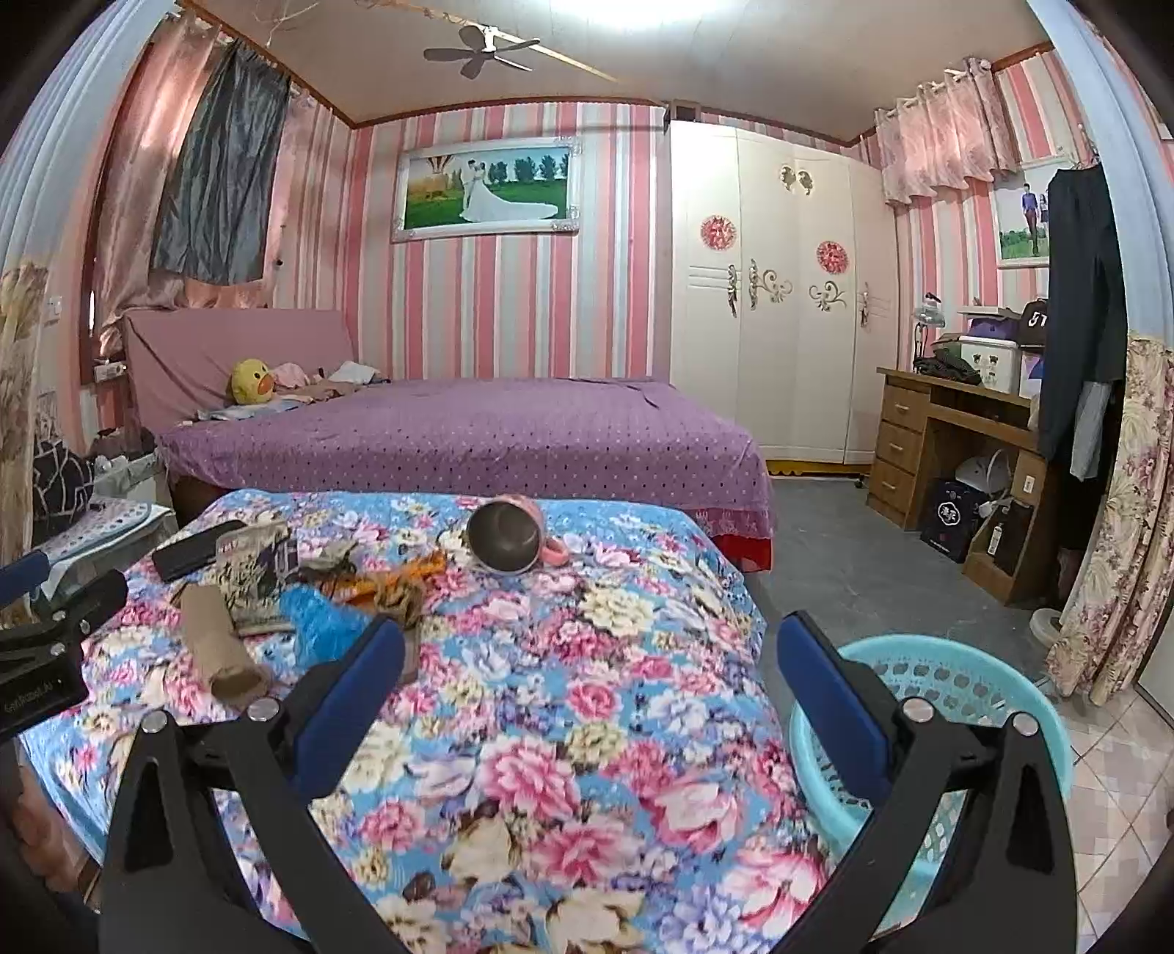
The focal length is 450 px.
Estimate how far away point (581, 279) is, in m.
2.838
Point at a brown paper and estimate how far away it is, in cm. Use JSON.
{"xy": [226, 667], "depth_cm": 21.3}
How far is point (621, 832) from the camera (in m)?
0.186
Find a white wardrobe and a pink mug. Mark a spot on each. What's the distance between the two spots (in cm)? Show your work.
White wardrobe: at (784, 236), depth ~ 219.8 cm
Pink mug: at (507, 538), depth ~ 47.2 cm
Difference in the image plane ~ 195.0 cm
Depth difference = 219.8 - 47.2 = 172.6 cm
Total distance = sqrt(difference in the image plane**2 + depth difference**2) = sqrt(195.0**2 + 172.6**2) = 260.4 cm
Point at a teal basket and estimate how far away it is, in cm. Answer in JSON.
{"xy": [931, 671], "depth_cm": 29.4}
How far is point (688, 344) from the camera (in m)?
2.381
